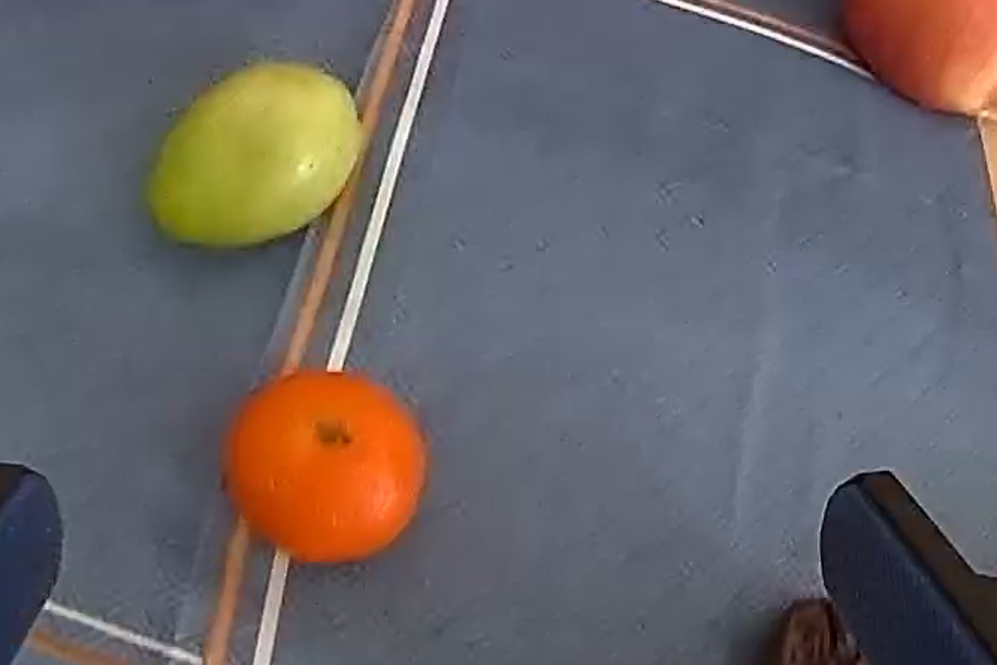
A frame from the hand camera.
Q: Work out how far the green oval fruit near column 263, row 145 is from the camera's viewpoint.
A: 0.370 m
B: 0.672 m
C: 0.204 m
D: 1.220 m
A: C: 0.204 m
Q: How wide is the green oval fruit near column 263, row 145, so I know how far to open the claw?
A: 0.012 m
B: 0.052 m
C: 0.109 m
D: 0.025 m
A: B: 0.052 m
